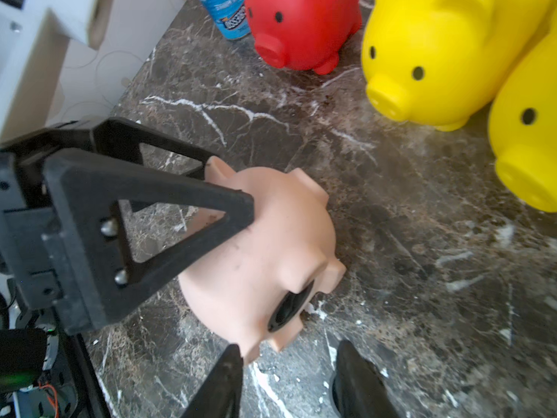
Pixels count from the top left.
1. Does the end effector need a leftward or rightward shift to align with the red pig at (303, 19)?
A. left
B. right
B. right
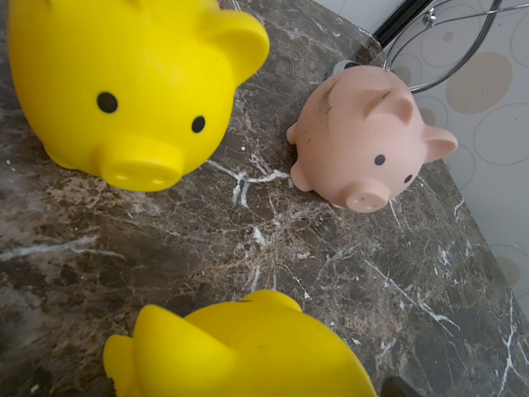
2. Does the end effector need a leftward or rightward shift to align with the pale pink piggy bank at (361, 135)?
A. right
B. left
A. right
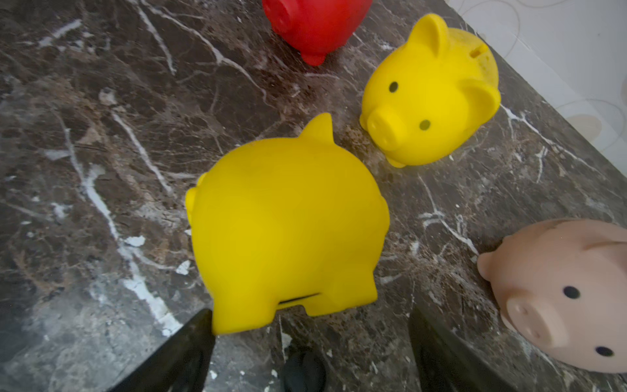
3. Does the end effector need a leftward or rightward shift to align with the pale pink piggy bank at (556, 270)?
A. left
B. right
B. right
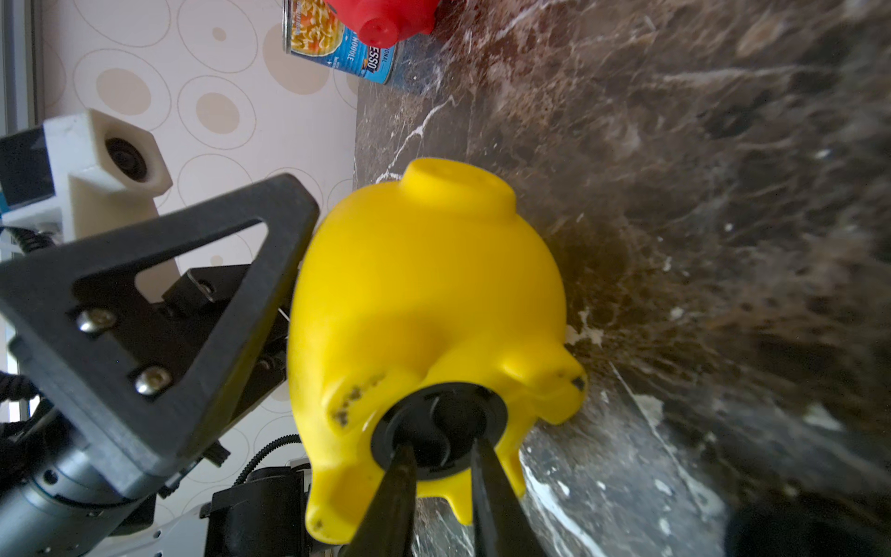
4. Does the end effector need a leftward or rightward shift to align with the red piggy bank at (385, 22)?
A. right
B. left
B. left
